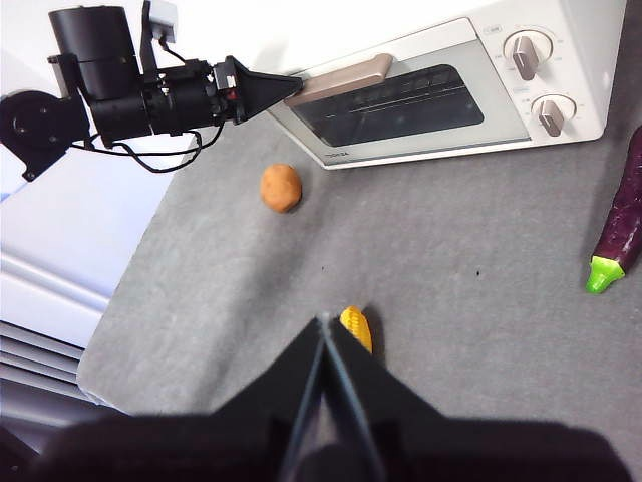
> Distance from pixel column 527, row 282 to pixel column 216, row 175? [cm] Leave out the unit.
66.0
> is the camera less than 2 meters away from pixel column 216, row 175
Yes
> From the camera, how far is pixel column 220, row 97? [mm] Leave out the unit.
469
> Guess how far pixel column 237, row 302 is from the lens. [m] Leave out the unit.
0.682
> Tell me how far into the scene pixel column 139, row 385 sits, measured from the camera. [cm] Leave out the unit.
72.8
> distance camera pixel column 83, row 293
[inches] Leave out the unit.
58.8
